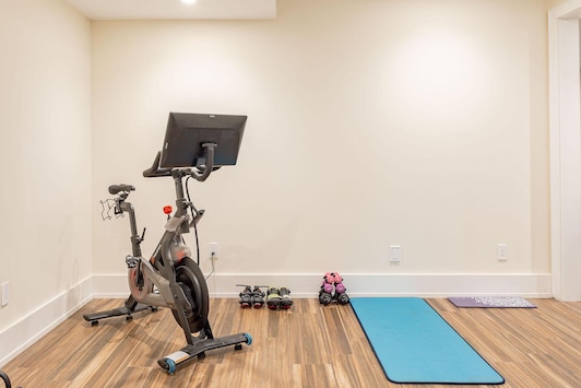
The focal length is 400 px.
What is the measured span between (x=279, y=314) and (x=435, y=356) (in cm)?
118

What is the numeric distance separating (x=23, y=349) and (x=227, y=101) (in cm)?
226

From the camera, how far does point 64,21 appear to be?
9.73 feet

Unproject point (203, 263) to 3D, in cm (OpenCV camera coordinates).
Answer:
(-75, 60, 340)

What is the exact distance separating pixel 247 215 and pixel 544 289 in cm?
259

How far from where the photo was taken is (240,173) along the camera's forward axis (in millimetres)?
3404

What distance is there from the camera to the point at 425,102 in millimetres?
3371

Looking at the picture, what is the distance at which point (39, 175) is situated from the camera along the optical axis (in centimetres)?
262

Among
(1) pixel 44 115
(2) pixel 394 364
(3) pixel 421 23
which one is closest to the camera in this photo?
(2) pixel 394 364

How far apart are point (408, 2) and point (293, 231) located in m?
2.16

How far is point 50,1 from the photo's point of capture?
9.15ft

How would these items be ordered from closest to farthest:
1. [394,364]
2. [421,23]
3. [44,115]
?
1. [394,364]
2. [44,115]
3. [421,23]

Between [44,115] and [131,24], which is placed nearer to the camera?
[44,115]

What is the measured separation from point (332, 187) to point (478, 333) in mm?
1550

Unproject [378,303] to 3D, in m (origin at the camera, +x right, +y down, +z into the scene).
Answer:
(0.71, 0.88, 3.18)

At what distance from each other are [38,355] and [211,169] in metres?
1.50

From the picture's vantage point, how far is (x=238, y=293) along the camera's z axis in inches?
133

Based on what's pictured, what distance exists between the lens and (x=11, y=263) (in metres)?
2.35

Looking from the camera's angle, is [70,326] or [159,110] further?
[159,110]

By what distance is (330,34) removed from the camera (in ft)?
11.1

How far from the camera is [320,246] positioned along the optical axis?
3.41 meters

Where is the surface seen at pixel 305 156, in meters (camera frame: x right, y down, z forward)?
(0.13, -0.32, 3.40)
